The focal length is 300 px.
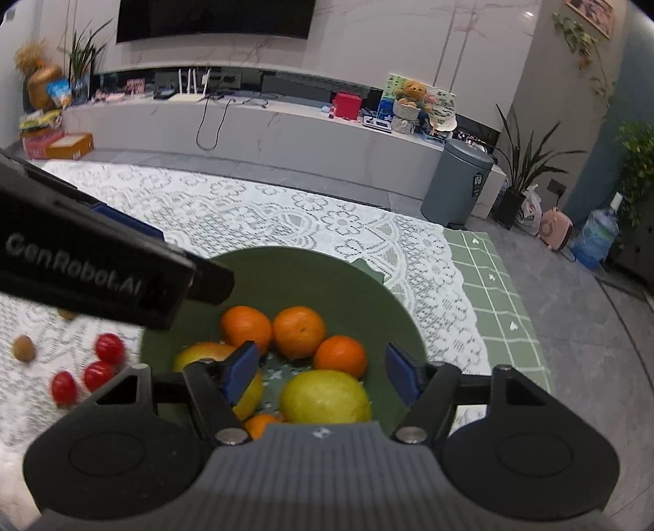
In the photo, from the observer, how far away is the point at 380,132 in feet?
4.452

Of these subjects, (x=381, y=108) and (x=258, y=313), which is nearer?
(x=258, y=313)

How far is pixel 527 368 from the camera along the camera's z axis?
307 mm

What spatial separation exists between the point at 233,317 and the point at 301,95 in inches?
66.19

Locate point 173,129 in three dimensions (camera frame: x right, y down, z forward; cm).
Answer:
(-81.4, -79.8, 139.4)

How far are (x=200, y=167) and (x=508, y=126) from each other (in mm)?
1746

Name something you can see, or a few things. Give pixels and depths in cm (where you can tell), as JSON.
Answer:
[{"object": "green bowl", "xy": [286, 274], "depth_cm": 26.6}, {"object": "low white counter", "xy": [266, 131], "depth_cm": 139.8}, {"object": "green checked cloth", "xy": [487, 286], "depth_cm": 41.5}, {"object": "brown fruit", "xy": [23, 347]}]

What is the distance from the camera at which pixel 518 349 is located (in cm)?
33.0

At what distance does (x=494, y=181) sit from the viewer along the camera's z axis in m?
1.412

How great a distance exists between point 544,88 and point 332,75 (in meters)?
1.281

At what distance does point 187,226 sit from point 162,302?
354 millimetres

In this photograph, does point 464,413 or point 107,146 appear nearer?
point 464,413

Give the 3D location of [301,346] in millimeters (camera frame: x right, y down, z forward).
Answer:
(-18, 59, 252)

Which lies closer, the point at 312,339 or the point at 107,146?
the point at 312,339

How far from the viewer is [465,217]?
1347 millimetres

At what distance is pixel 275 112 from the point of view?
133.2cm

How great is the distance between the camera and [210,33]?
1.173m

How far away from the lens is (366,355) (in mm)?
248
